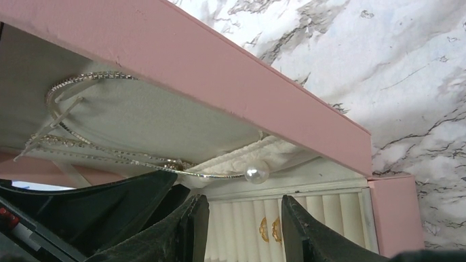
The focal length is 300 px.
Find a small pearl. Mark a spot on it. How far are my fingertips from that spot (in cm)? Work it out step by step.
Where the fingertips would meet: pixel (243, 202), depth ≈ 14.9 cm
Small pearl: pixel (257, 172), depth ≈ 18.0 cm
Ahead = object depth - fingertip depth = 18.0 - 14.9 = 3.1 cm
Right of the fingertips ≈ 0.7 cm
Down from the fingertips ≈ -1.4 cm
Straight-line distance = √(ahead² + right² + down²) = √(3.1² + 0.7² + (-1.4)²) = 3.5 cm
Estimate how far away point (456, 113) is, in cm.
20.6
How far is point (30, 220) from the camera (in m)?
0.187
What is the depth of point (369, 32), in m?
0.250
